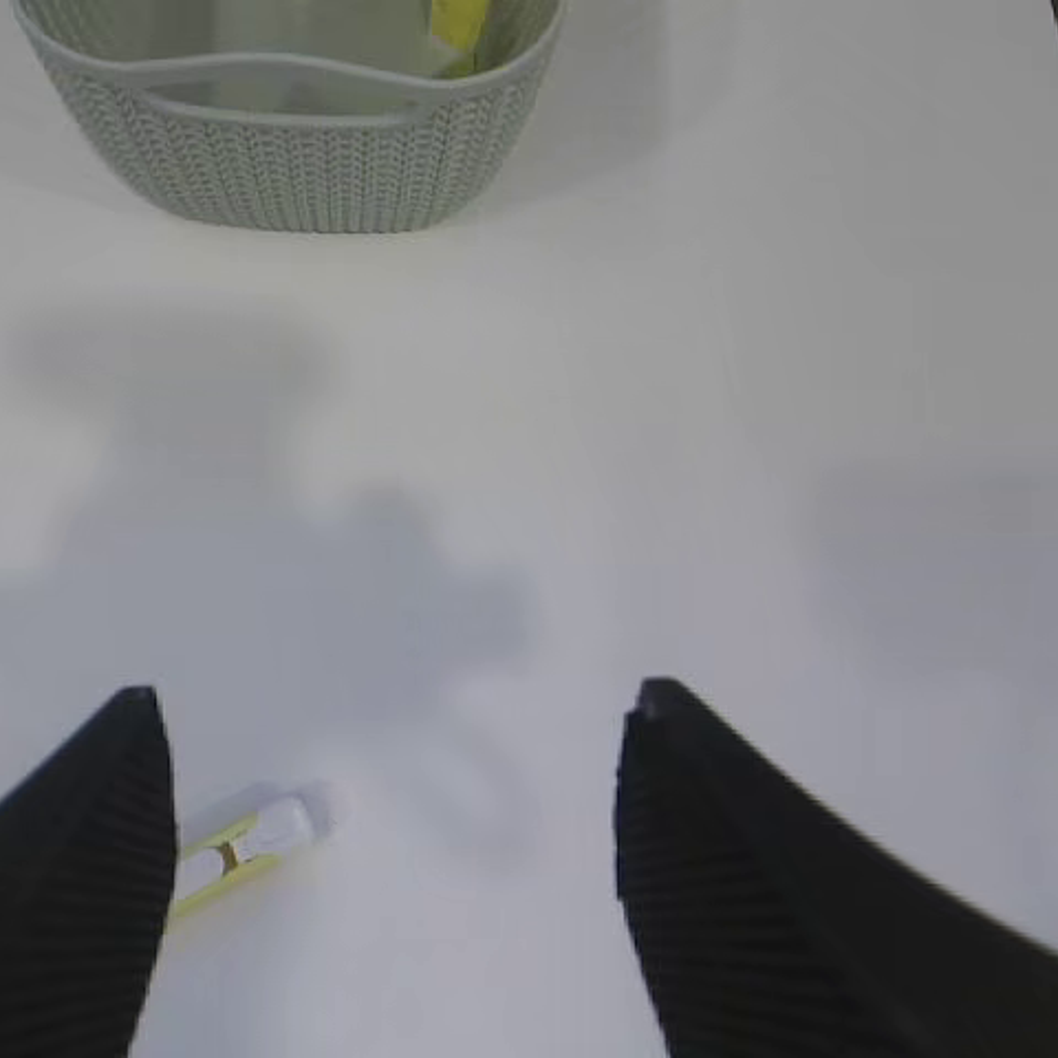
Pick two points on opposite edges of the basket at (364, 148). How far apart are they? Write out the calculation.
Real size ≈ 12.9 cm
Opposite edges: (73, 116), (527, 116)
Size in the image = 527 − 73 = 454 px
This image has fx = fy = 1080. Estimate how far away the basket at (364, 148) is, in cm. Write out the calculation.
Depth = focal length × real size ÷ size in the image = 1080 × 12.9 ÷ 454 = 30.7 cm
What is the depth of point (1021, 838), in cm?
30.3
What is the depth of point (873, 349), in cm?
35.0
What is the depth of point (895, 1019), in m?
0.062
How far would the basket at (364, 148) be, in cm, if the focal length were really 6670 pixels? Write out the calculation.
Depth = focal length × real size ÷ size in the image = 6670 × 12.9 ÷ 454 = 189.5 cm
